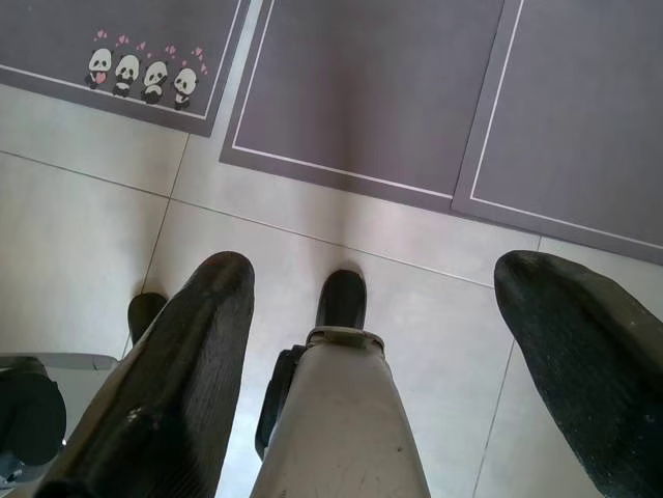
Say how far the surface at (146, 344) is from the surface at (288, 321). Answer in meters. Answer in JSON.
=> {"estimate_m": 0.592}
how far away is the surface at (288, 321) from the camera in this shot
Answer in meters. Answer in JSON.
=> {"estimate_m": 0.646}
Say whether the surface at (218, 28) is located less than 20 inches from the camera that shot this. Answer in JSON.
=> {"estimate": false}
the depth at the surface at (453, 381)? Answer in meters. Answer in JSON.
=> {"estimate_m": 0.626}
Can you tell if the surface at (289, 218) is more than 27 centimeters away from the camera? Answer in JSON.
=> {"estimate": true}
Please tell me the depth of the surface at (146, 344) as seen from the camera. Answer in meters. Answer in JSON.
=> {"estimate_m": 0.066}
